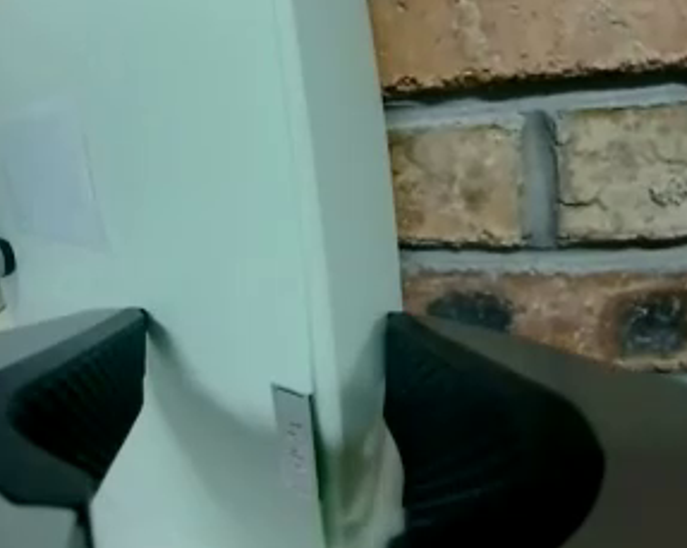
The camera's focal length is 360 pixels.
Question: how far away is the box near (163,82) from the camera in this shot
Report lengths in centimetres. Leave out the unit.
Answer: 6.3

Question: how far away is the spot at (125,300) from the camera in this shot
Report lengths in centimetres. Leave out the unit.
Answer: 10.0

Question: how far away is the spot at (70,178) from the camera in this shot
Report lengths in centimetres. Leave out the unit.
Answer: 8.8

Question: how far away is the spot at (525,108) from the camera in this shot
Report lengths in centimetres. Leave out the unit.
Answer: 11.4

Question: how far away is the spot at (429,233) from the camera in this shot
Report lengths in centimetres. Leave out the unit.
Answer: 14.9

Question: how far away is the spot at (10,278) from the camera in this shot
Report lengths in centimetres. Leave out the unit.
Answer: 13.3

